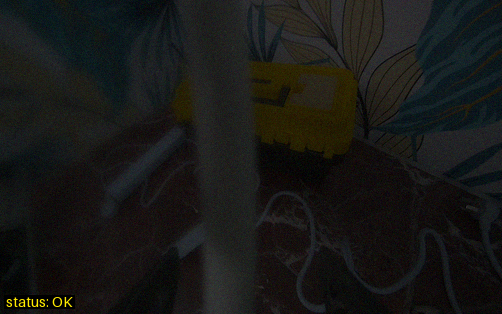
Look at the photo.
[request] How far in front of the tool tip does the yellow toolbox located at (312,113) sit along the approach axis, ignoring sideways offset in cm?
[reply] 20.7
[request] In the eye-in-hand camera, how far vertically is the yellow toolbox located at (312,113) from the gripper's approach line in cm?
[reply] up: 1.8
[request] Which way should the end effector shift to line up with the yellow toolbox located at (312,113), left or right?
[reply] right
